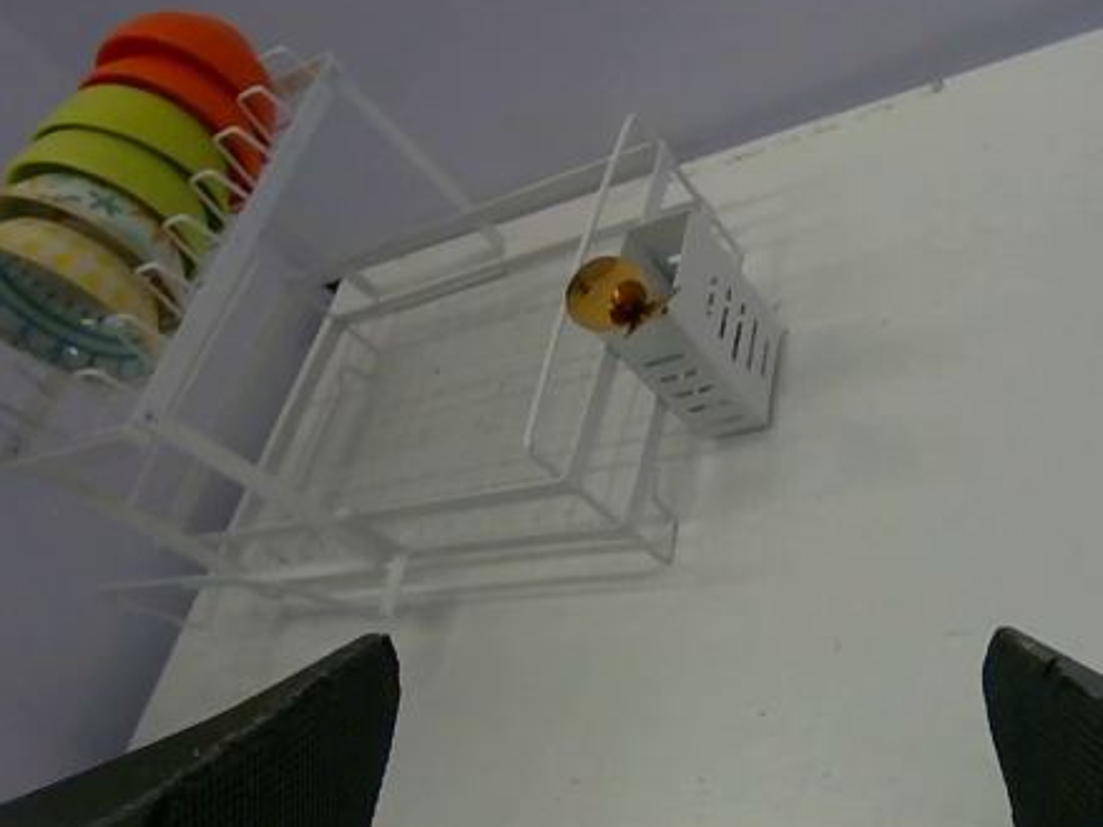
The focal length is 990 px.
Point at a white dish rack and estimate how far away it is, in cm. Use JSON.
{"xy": [456, 431], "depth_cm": 80.2}
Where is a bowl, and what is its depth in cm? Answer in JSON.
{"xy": [36, 282], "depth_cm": 57.0}
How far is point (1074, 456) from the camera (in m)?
0.50
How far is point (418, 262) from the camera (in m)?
0.98
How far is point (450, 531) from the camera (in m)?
0.74
